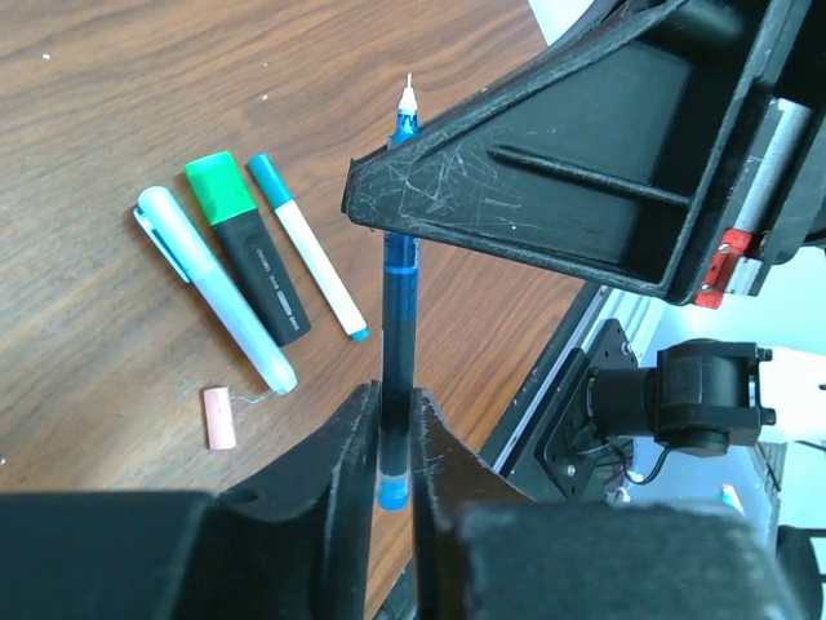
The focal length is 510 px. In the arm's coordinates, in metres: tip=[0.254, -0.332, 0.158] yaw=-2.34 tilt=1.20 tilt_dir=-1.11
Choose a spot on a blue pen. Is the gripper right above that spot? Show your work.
Blue pen: at (400, 296)
Spot straight below the gripper: (223, 410)
Offset right in the image ≈ -0.014 m (as if seen from straight overhead; perspective puts the point's pixel right of the landing spot)
Offset up in the image ≈ 0.024 m
Image right, in the arm's axes = (cos(yaw), sin(yaw)) = (cos(-2.34), sin(-2.34)) = (-0.696, -0.718)
Image up, in the arm's axes = (-sin(yaw), cos(yaw)) = (0.718, -0.696)
Move = offset right × image right + offset up × image up = -0.014 × (-0.696, -0.718) + 0.024 × (0.718, -0.696) = (0.027, -0.007) m
New position = tip + move = (0.254, -0.332) + (0.027, -0.007) = (0.281, -0.339) m
Distance to move = √(0.027² + (-0.007)²) = 0.028 m
Lined up (within 0.02 m)? 0.028 ≥ 0.02, so no
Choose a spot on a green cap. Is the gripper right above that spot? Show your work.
Green cap: at (213, 175)
Spot straight below the gripper: (223, 410)
Offset right in the image ≈ -0.020 m
Offset up in the image ≈ 0.116 m
Image right, in the arm's axes = (cos(yaw), sin(yaw)) = (cos(-2.34), sin(-2.34)) = (-0.696, -0.718)
Image up, in the arm's axes = (-sin(yaw), cos(yaw)) = (0.718, -0.696)
Move = offset right × image right + offset up × image up = -0.020 × (-0.696, -0.718) + 0.116 × (0.718, -0.696) = (0.097, -0.066) m
New position = tip + move = (0.254, -0.332) + (0.097, -0.066) = (0.351, -0.398) m
Distance to move = √(0.097² + (-0.066)²) = 0.117 m
Lined up (within 0.02 m)? 0.117 ≥ 0.02, so no
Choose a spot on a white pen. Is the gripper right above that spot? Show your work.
White pen: at (159, 213)
Spot straight below the gripper: (223, 410)
Offset right in the image ≈ -0.042 m
Offset up in the image ≈ 0.087 m
Image right, in the arm's axes = (cos(yaw), sin(yaw)) = (cos(-2.34), sin(-2.34)) = (-0.696, -0.718)
Image up, in the arm's axes = (-sin(yaw), cos(yaw)) = (0.718, -0.696)
Move = offset right × image right + offset up × image up = -0.042 × (-0.696, -0.718) + 0.087 × (0.718, -0.696) = (0.092, -0.030) m
New position = tip + move = (0.254, -0.332) + (0.092, -0.030) = (0.346, -0.362) m
Distance to move = √(0.092² + (-0.030)²) = 0.097 m
Lined up (within 0.02 m)? 0.097 ≥ 0.02, so no
